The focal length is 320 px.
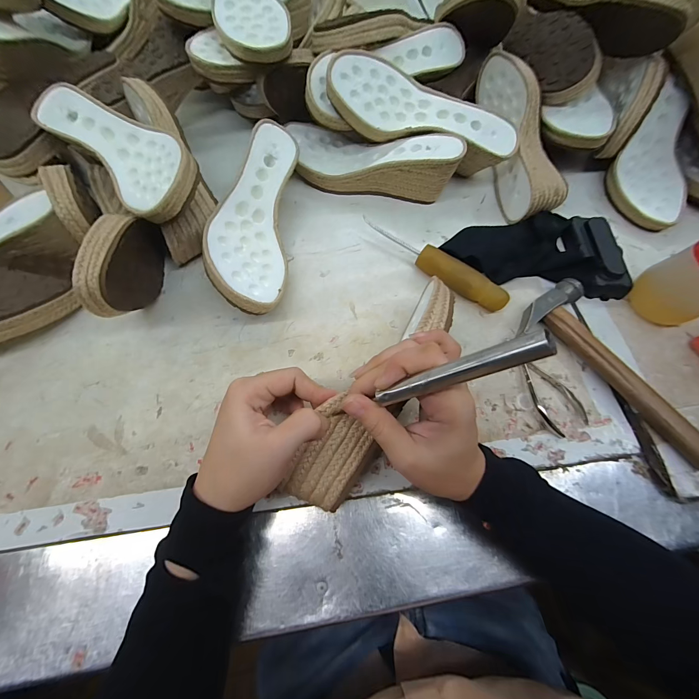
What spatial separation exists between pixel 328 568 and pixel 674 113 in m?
0.642

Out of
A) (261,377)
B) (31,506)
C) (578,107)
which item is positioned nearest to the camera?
(261,377)

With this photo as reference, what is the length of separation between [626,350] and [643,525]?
16.3 centimetres

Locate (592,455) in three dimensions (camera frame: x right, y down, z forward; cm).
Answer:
(22.0, 9.6, 28.5)

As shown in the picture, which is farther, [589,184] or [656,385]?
[589,184]

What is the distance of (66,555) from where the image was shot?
0.259 meters

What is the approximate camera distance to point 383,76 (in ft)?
1.210

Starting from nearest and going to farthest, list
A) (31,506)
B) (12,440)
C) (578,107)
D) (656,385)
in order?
(31,506) → (12,440) → (656,385) → (578,107)

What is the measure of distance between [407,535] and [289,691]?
9.91 inches

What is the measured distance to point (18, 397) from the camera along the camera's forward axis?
0.990ft

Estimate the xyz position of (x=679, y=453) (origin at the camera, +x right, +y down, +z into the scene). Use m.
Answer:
(0.295, 0.093, 0.282)

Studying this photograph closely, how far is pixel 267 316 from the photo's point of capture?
334mm

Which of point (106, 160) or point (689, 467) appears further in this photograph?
point (106, 160)

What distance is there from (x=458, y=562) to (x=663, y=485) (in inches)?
7.97

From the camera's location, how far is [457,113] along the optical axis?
37.3 cm

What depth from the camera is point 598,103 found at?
0.404 meters

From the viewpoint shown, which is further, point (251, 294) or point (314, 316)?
point (314, 316)

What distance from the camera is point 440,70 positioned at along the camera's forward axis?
40.9 cm

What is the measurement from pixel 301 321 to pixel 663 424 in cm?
34.9

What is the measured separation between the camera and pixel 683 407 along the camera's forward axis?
306 mm

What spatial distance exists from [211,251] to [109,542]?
0.264 m

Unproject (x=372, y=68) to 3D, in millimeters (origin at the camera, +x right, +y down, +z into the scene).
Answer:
(27, -323, 363)

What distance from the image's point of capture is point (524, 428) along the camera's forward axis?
29.2 cm
